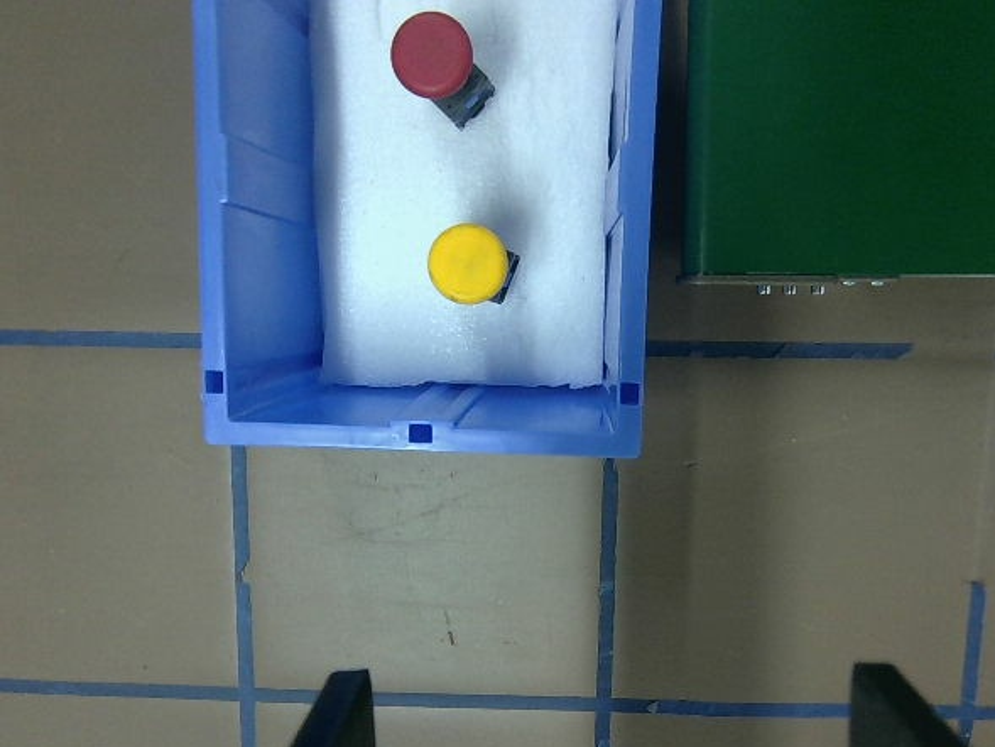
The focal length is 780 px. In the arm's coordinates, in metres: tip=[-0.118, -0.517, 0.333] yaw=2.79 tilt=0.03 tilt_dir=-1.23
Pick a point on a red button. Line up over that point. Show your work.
Red button: pixel (429, 49)
Spot straight below the gripper: (578, 447)
Error right in the picture ≈ -0.067 m
Error up in the picture ≈ 0.205 m
Picture right, in the arm's axes = (cos(yaw), sin(yaw)) = (cos(2.79), sin(2.79)) = (-0.939, 0.344)
Picture up, in the arm's axes = (-sin(yaw), cos(yaw)) = (-0.344, -0.939)
Move = error right × picture right + error up × picture up = -0.067 × (-0.939, 0.344) + 0.205 × (-0.344, -0.939) = (-0.008, -0.216) m
New position = tip + move = (-0.118, -0.517) + (-0.008, -0.216) = (-0.126, -0.733) m
Length of the move = √((-0.008)² + (-0.216)²) = 0.216 m
Already lined up (within 0.02 m)? 0.216 ≥ 0.02, so no
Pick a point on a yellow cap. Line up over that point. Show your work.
Yellow cap: pixel (467, 259)
Spot straight below the gripper: (578, 447)
Error right in the picture ≈ -0.053 m
Error up in the picture ≈ 0.109 m
Picture right, in the arm's axes = (cos(yaw), sin(yaw)) = (cos(2.79), sin(2.79)) = (-0.939, 0.344)
Picture up, in the arm's axes = (-sin(yaw), cos(yaw)) = (-0.344, -0.939)
Move = error right × picture right + error up × picture up = -0.053 × (-0.939, 0.344) + 0.109 × (-0.344, -0.939) = (0.012, -0.121) m
New position = tip + move = (-0.118, -0.517) + (0.012, -0.121) = (-0.106, -0.638) m
Length of the move = √(0.012² + (-0.121)²) = 0.122 m
Already lined up (within 0.02 m)? 0.122 ≥ 0.02, so no
